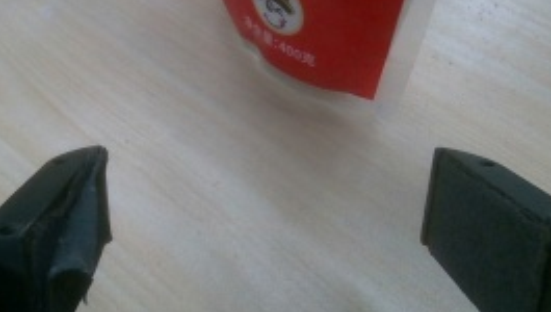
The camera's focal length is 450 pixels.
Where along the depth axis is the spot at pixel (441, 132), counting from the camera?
6.6in.

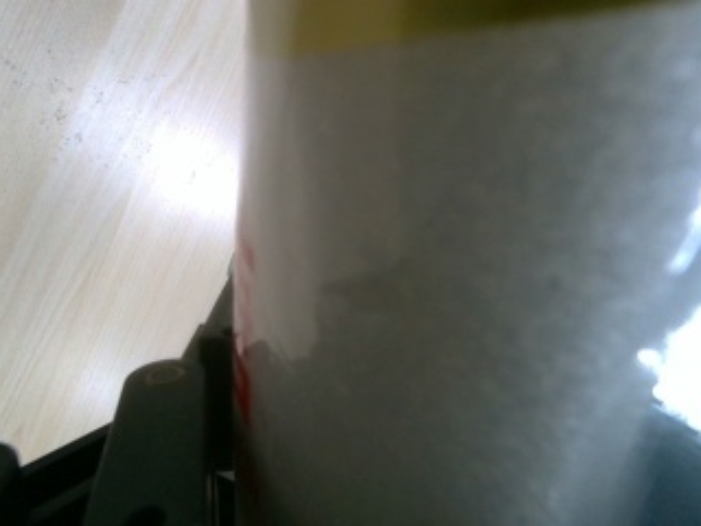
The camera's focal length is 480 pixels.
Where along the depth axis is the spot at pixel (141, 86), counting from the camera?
9.6in.

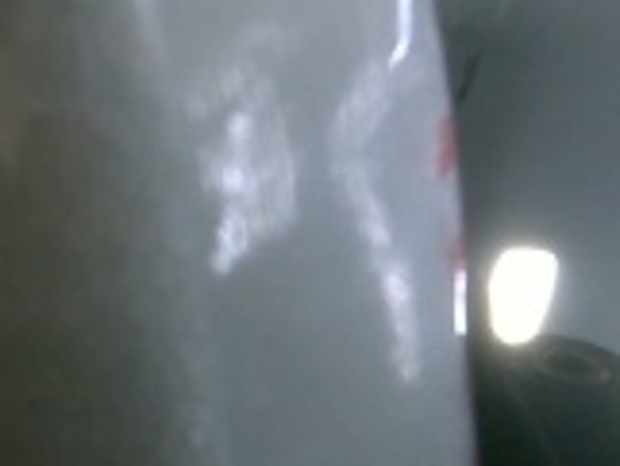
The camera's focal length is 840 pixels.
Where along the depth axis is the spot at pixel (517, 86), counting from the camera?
140.2in.

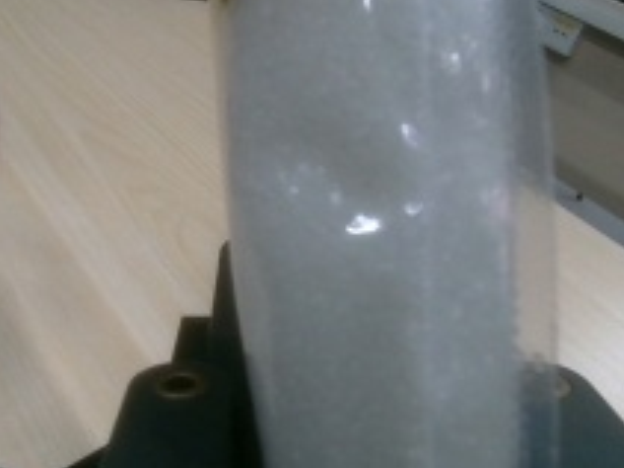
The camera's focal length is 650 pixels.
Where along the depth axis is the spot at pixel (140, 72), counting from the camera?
18.1in.

